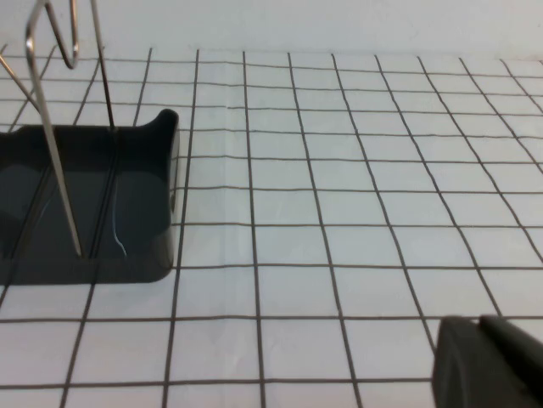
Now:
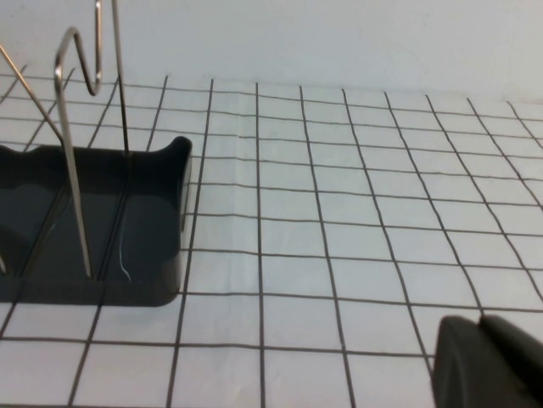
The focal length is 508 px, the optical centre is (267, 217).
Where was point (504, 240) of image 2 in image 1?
[500, 199]
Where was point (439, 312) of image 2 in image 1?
[435, 274]
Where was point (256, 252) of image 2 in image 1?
[249, 224]
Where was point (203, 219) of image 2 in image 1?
[194, 193]
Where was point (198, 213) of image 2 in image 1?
[189, 187]
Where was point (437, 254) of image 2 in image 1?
[432, 216]
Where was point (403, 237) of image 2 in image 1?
[398, 201]
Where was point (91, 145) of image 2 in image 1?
[76, 123]
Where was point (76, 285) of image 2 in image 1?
[67, 264]
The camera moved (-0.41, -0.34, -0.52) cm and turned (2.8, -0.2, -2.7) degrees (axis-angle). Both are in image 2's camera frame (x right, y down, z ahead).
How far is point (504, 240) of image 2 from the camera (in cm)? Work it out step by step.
Same point in image 1: (500, 199)
Lens distortion: small
Without the rotation = (500, 199) rotated by (-2.8, 0.2, 2.7) degrees = (502, 235)
Shift in y = 235 - 240 = -5 px, too small to triangulate
Depth ~ 40.1 cm
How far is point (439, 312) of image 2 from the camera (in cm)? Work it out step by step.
Same point in image 1: (435, 274)
Lens distortion: small
Without the rotation = (435, 274) rotated by (-2.8, 0.2, 2.7) degrees = (435, 307)
Shift in y = 307 - 312 = -5 px, too small to triangulate
Depth ~ 33.4 cm
